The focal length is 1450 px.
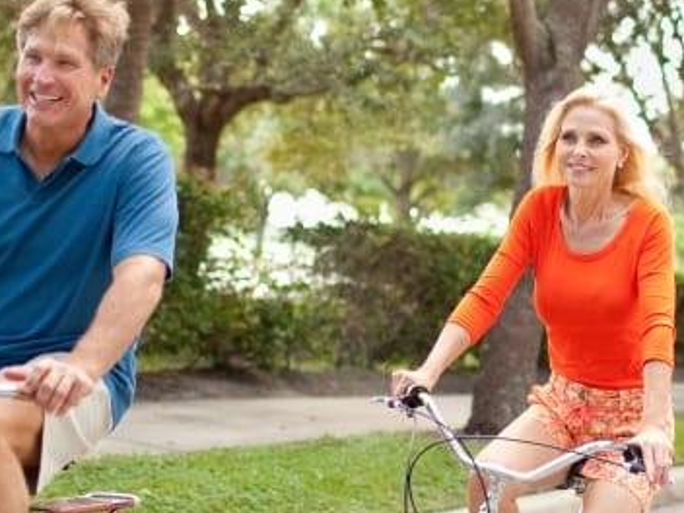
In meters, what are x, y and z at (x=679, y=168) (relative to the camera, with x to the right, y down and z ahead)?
(6.78, -1.77, 29.10)

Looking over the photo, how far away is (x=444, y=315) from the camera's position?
1651cm

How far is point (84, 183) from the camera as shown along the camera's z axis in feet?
11.3

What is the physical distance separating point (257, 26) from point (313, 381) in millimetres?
10277

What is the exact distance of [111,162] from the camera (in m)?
3.44

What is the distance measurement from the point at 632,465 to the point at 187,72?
2252cm

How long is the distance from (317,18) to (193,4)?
619cm

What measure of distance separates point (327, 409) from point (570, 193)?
30.3 feet

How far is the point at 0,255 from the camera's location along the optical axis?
3.41m

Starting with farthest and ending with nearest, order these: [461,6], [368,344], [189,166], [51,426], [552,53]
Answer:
1. [189,166]
2. [461,6]
3. [368,344]
4. [552,53]
5. [51,426]

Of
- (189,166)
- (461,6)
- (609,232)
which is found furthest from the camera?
(189,166)

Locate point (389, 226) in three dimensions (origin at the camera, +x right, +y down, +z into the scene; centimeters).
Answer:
(55, -33, 1654)

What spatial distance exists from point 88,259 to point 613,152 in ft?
4.61

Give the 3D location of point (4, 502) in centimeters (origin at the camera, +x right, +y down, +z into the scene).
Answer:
(-71, 52, 308)

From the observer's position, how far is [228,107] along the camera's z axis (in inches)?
999

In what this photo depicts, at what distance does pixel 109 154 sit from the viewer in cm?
345

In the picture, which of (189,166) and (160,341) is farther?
(189,166)

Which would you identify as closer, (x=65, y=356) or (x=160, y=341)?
(x=65, y=356)

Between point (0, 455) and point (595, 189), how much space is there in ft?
5.69

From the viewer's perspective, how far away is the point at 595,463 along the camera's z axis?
3733 mm

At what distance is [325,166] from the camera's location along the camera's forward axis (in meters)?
37.0

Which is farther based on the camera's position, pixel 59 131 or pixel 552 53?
pixel 552 53

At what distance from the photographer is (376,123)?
2789cm
